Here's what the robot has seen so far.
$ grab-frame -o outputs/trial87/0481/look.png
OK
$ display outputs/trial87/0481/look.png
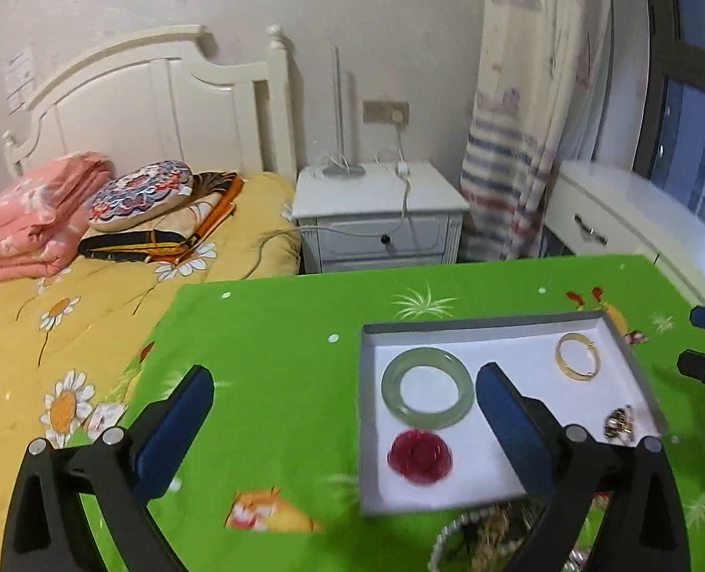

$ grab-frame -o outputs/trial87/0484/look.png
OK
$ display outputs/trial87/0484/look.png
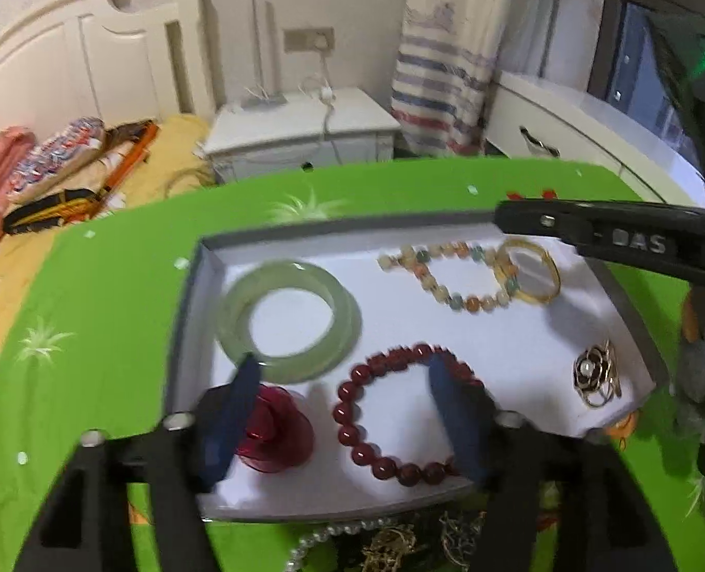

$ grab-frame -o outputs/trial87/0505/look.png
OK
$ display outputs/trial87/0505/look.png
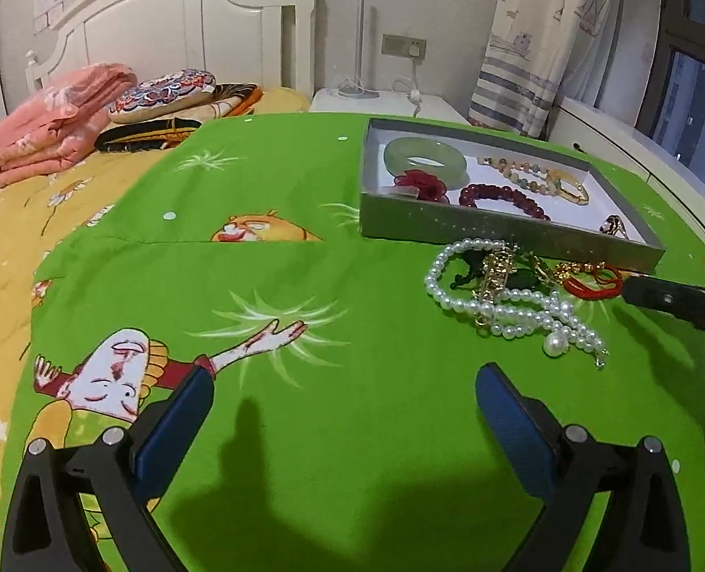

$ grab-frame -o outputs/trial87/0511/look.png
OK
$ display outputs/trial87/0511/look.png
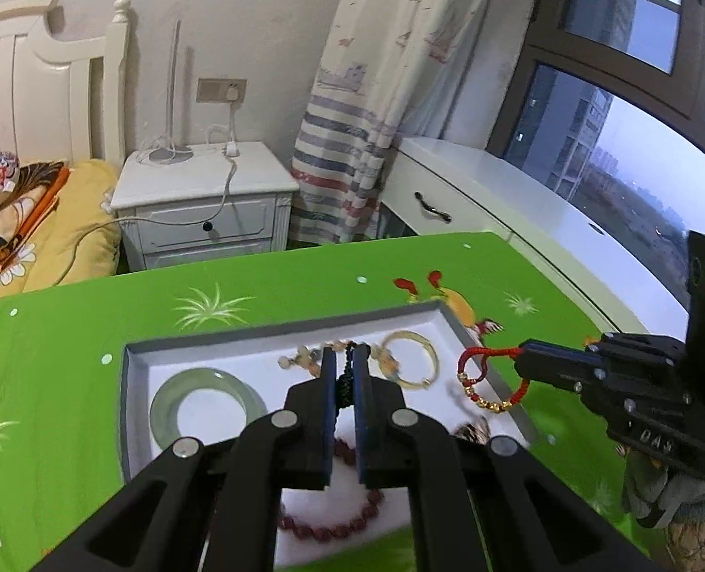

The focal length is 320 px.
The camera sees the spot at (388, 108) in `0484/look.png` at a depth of 1.095 metres.
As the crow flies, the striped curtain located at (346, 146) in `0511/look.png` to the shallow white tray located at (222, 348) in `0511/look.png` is 0.814 metres.
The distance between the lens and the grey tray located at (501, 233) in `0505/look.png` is 0.197 metres.
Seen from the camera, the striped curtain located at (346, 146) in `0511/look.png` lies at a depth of 0.893 metres.
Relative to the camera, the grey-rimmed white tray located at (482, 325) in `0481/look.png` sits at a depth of 0.297 metres.
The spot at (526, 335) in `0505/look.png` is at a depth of 0.164 metres.
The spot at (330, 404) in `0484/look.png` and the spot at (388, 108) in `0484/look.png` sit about 1.210 metres from each other.
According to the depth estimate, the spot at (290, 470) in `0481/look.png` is 0.214 metres from the camera.
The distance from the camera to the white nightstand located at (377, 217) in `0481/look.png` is 0.896 metres.
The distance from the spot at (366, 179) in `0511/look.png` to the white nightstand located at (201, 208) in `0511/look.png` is 0.440 metres.
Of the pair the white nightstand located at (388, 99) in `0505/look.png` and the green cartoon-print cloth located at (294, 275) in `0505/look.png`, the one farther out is the white nightstand.
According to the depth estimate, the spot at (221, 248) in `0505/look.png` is 0.197 metres from the camera.
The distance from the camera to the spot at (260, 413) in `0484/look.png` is 0.131 metres.
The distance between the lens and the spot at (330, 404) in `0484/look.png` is 0.157 metres.
